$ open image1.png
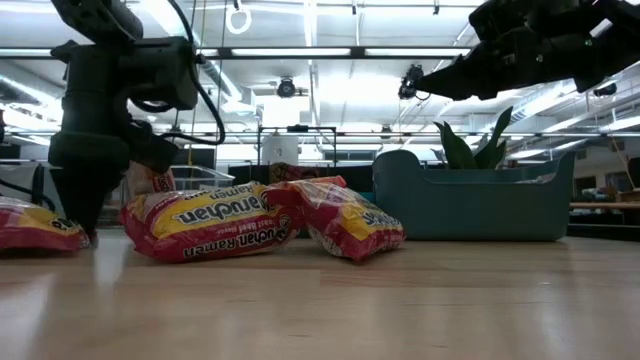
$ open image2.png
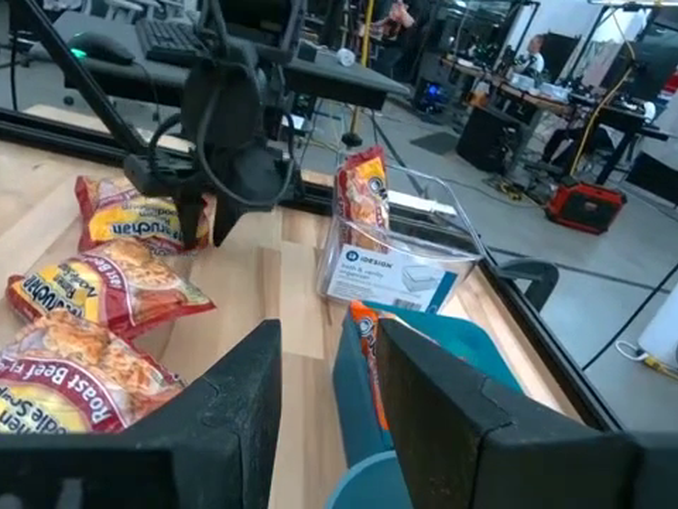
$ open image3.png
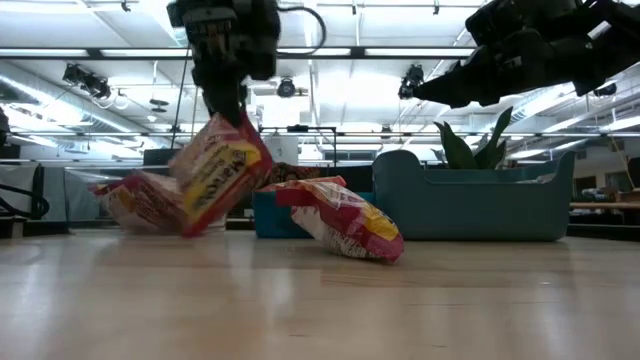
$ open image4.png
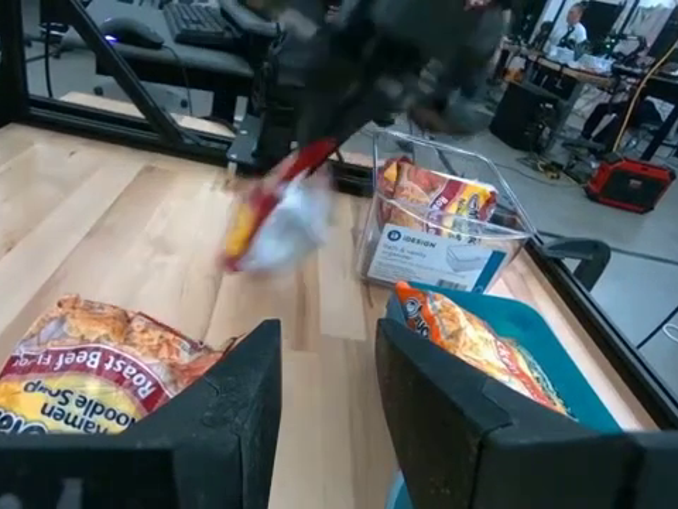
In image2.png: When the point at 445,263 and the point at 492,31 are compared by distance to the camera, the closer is the point at 445,263.
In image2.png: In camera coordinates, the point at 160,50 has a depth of 91.1 cm.
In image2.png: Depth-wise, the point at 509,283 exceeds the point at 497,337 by 8.8 cm.
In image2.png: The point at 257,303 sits 44.3 cm from the camera.
